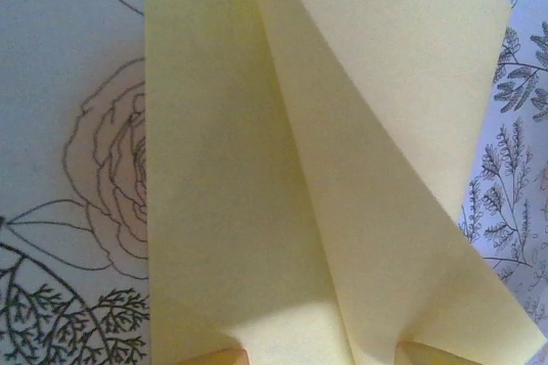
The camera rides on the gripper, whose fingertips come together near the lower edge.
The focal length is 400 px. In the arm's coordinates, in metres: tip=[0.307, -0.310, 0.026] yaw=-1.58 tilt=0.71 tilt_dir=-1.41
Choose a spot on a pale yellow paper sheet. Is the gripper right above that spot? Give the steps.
Pale yellow paper sheet: at (241, 274)
Where the gripper would land: (296, 345)
Offset right in the image ≈ -0.013 m
Offset up in the image ≈ 0.024 m
Image right, in the arm's axes = (cos(yaw), sin(yaw)) = (cos(-1.58), sin(-1.58)) = (-0.009, -1.000)
Image up, in the arm's axes = (-sin(yaw), cos(yaw)) = (1.000, -0.009)
Move = offset right * image right + offset up * image up = -0.013 * (-0.009, -1.000) + 0.024 * (1.000, -0.009) = (0.024, 0.013) m
Goal = tip + move = (0.307, -0.310) + (0.024, 0.013) = (0.331, -0.297) m
Length of the move = sqrt(0.024^2 + 0.013^2) = 0.027 m
Lined up (within 0.02 m)? 0.027 >= 0.02, so no
